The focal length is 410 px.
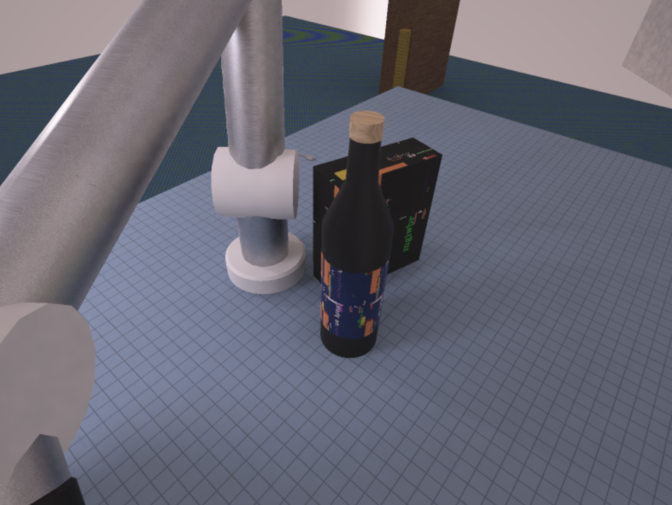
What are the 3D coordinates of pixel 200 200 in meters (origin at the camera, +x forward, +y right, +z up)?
(0.781, -0.258, 0.099)

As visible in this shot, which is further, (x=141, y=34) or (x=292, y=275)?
(x=292, y=275)

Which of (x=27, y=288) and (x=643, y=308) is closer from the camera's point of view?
(x=27, y=288)

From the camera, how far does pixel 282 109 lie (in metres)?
0.497

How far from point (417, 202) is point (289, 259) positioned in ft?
0.667

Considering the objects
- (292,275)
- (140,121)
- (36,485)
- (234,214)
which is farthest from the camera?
(292,275)

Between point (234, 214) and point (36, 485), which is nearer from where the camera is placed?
point (36, 485)

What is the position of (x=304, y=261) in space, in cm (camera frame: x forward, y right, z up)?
(62.3, -4.8, -1.3)

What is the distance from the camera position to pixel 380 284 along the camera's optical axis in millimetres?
456

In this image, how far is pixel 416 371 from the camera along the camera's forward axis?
1.692 feet

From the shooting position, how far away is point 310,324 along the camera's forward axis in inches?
22.27

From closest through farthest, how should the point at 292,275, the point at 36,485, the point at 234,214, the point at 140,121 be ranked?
the point at 36,485
the point at 140,121
the point at 234,214
the point at 292,275

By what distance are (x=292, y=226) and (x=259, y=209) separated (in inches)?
8.26

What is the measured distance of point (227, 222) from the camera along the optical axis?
0.732 metres

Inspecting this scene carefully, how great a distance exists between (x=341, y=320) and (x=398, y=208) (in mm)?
180

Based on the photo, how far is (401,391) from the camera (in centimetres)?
49.4

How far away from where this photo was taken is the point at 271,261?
23.45 inches

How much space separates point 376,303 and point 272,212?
0.176 m

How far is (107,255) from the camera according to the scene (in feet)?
0.877

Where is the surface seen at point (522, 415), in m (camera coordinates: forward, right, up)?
(0.476, 0.215, -0.188)

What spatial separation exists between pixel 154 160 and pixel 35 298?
0.392 ft

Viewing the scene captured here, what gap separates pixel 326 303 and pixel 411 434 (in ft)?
0.563

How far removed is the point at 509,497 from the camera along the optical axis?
0.410 metres
